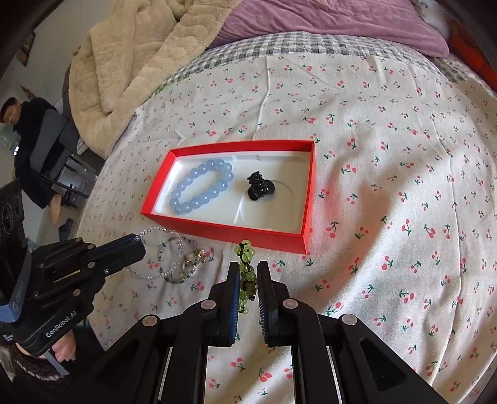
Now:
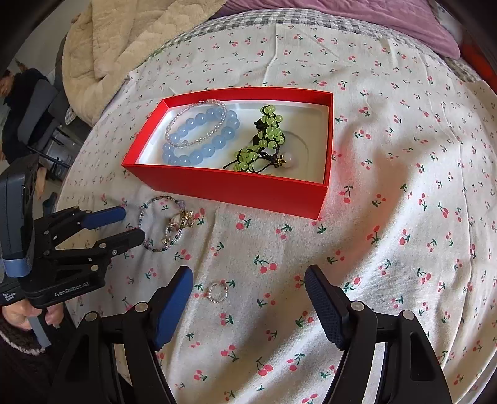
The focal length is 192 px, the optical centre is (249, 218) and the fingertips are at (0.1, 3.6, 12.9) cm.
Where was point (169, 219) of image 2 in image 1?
[184, 257]
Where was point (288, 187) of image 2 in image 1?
[274, 235]
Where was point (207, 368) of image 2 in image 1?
[220, 377]
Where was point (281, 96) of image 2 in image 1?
[270, 147]
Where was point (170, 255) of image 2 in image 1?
[188, 286]
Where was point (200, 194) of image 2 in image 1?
[208, 236]
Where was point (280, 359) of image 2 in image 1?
[277, 368]
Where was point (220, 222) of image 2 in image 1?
[227, 259]
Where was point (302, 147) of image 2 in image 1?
[289, 194]
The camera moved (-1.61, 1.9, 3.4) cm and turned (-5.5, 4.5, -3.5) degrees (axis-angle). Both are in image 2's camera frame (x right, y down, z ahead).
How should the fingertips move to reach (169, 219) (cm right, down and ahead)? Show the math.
Match in image 1: (184, 257)
Lens distortion: too large to triangulate
Depth: about 18.4 cm
Right of the camera: about -8.2 cm
Down from the camera: about 0.1 cm
Offset = (right, down, depth) - fingertips = (-8.2, 0.1, 18.4) - (0.1, 3.6, 12.9) = (-8.3, -3.5, 5.5) cm
Between the fingers? no
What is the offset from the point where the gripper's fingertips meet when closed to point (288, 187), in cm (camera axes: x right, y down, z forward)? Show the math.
Match in image 1: (274, 235)
Lens distortion: small
Without the rotation = (274, 235) rotated by (5.5, -4.5, 3.5) degrees = (258, 217)
Disparity in x = 258 - 288 = -30 px
Pixels from centre = 258 - 249 = 9 px
Depth = (focal length * move right - pixels from centre * move ahead) / disparity = (192 * (-1.61) - 9 * 3.4) / (-30) = (-309.12 - 30.6) / (-30) = -339.72 / (-30) = 11.3 cm
Right of the camera = (x - centre x) * depth / focal length = (288 - 249) * 11.3 / 192 = 2.3 cm
Down from the camera = (y - centre y) * depth / focal length = (187 - 218) * 11.3 / 192 = -1.8 cm
Offset = (right, down, depth) - fingertips = (2.3, -1.8, 11.3) - (0.1, 3.6, 12.9) = (2.2, -5.4, -1.6) cm
Between the fingers? no
